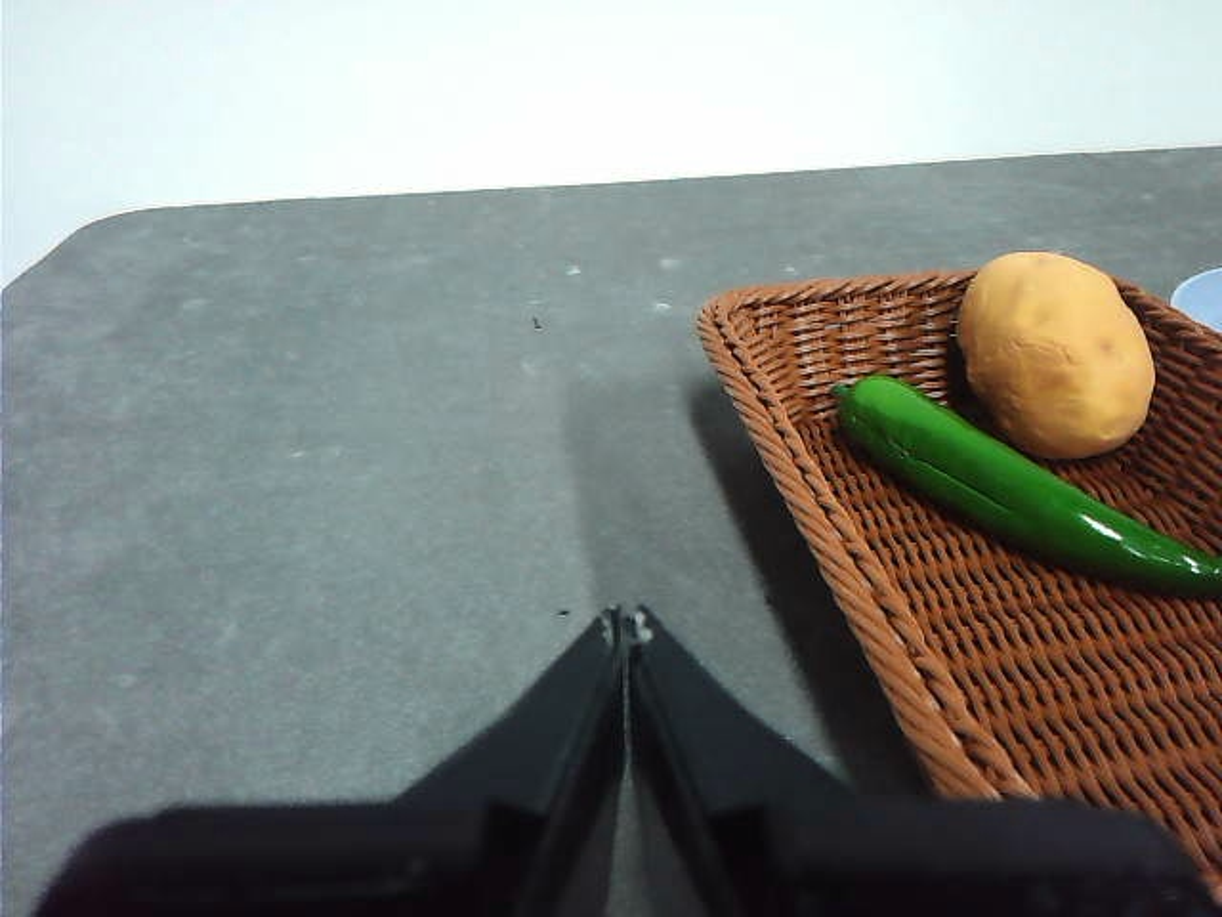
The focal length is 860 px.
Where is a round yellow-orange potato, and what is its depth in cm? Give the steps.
Position in the image: (1054, 344)
Opposite edges: (994, 259), (1114, 448)
Apparent span = √((1114 - 994)² + (448 - 259)²) = 224 px
Real span ≈ 9.1 cm
Depth = focal length · real span / apparent span = 860 · 9.1 / 224 = 34.9 cm
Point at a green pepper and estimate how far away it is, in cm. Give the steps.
Position in the image: (969, 472)
Opposite edges: (1002, 537), (1041, 467)
Apparent span = √((1041 - 1002)² + (537 - 467)²) = 80 px
Real span ≈ 2.8 cm
Depth = focal length · real span / apparent span = 860 · 2.8 / 80 = 30.1 cm
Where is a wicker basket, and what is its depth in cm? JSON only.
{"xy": [1037, 679], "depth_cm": 26.1}
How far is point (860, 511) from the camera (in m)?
0.332
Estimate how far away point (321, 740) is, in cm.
26.3
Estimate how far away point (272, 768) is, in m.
0.255
